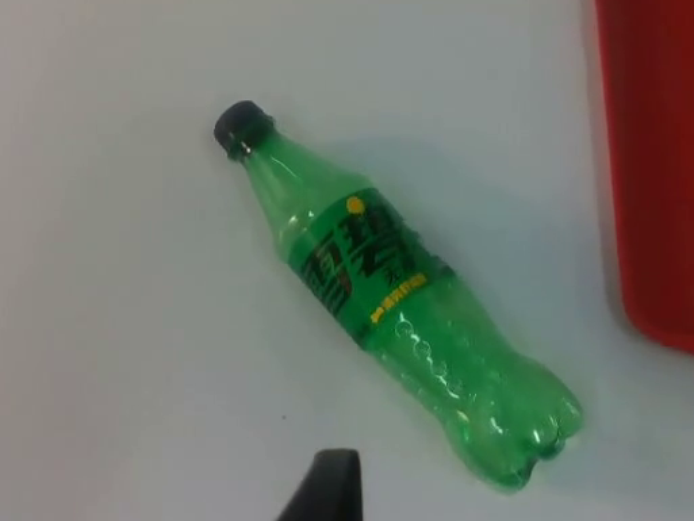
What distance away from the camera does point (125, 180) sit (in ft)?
1.553

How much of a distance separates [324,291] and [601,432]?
16.0cm

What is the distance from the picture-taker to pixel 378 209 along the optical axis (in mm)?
410

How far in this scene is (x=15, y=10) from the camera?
0.514 m

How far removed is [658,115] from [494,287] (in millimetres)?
146

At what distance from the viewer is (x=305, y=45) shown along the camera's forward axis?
19.84 inches

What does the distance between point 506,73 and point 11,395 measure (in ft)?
1.074

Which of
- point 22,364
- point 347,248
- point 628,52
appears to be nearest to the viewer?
point 347,248

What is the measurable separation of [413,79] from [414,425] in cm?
20.6

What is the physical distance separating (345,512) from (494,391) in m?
0.294

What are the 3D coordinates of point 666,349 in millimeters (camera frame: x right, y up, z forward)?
(169, -47, 435)

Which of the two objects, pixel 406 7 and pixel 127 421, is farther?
pixel 406 7

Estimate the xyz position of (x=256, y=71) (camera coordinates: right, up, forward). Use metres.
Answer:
(-0.053, 0.112, 0.498)

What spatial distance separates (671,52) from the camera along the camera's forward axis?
19.57 inches

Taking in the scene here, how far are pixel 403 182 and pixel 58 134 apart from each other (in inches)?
7.78

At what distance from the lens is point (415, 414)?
425 mm

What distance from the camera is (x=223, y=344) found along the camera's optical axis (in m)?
0.440

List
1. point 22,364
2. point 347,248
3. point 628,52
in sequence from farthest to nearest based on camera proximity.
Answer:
point 628,52 → point 22,364 → point 347,248

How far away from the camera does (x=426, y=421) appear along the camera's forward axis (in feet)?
1.389

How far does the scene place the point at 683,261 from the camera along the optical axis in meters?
0.450

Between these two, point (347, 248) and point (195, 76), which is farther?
point (195, 76)

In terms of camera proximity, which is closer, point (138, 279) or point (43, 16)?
point (138, 279)

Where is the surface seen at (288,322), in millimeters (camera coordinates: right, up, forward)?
(-31, -33, 443)
